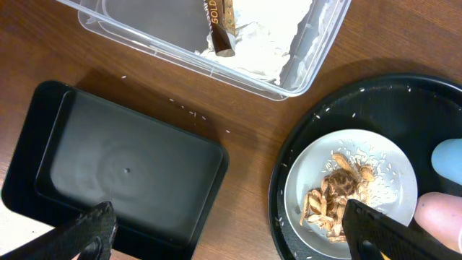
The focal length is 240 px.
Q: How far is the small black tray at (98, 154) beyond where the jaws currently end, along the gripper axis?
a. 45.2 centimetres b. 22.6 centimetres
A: b
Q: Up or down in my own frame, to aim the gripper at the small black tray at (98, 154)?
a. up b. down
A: b
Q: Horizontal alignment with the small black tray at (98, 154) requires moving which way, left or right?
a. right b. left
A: b
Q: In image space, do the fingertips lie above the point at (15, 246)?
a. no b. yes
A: b
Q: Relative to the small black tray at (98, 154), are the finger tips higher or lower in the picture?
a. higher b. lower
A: b
